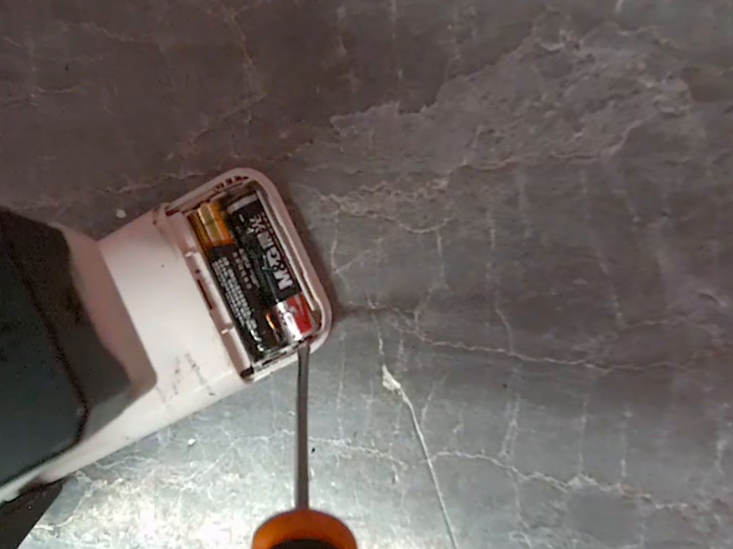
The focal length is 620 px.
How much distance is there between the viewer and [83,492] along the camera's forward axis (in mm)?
190

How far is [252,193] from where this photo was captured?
177 mm

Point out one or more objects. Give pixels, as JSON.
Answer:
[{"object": "screwdriver", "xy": [302, 546]}]

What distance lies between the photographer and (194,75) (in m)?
0.185

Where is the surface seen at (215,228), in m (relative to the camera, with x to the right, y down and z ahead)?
(-0.044, -0.012, 0.174)

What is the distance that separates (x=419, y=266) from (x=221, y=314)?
59 mm

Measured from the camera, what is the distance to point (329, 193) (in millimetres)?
185

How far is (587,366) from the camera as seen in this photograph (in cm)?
18.5

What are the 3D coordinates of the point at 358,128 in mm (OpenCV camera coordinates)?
(-4, -40, 184)

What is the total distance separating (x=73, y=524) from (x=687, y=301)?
19.4 cm

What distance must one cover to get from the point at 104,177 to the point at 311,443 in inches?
3.94

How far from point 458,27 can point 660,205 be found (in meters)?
0.073

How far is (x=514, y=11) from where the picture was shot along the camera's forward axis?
18.2 centimetres

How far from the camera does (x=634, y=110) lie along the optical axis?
18.2cm

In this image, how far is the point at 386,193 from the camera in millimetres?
184
